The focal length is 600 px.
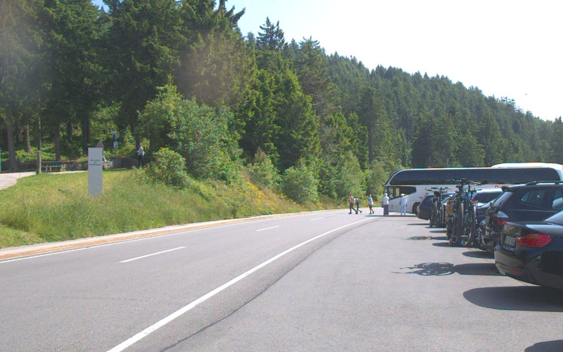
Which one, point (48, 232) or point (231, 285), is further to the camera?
point (48, 232)

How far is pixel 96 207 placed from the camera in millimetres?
26521

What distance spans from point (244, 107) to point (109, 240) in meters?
44.0

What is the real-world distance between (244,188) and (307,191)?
14479mm

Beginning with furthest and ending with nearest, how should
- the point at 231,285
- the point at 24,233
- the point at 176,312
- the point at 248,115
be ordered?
the point at 248,115
the point at 24,233
the point at 231,285
the point at 176,312

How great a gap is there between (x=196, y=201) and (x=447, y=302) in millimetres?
31762

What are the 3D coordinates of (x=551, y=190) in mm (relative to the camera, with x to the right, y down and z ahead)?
(4957, 256, 10752)

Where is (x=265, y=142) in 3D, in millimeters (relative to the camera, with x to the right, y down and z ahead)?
(-1825, -3753, 70670)

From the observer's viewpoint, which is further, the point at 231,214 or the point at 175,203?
the point at 231,214

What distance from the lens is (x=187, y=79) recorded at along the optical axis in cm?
5307

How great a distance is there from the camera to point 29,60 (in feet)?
182

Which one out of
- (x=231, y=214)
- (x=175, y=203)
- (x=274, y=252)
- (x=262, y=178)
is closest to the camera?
(x=274, y=252)

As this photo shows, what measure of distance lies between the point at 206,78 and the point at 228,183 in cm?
982

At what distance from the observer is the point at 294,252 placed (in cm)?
1489

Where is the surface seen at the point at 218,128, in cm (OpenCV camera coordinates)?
(-474, -342, 4580)

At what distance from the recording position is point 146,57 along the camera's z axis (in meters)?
60.3

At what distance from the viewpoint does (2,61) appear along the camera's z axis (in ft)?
182

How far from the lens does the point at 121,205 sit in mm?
28435

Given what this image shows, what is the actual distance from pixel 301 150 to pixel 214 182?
26.1 metres

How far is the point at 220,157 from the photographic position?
50307 millimetres

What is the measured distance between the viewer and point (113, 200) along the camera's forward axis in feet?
98.7

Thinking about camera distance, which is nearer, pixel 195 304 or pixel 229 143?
pixel 195 304

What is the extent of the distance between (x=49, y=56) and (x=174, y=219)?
105ft
